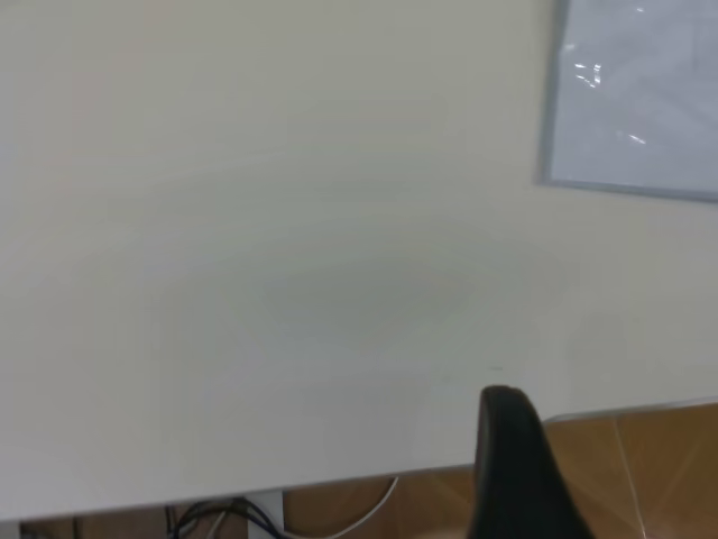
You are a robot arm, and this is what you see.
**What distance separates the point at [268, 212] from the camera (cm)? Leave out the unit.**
53.1

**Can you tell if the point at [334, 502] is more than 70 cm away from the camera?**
yes

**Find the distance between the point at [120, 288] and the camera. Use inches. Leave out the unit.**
20.1

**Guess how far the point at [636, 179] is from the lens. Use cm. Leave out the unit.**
52.9

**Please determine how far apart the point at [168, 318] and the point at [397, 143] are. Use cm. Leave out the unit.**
22.3

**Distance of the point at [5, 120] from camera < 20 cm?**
no

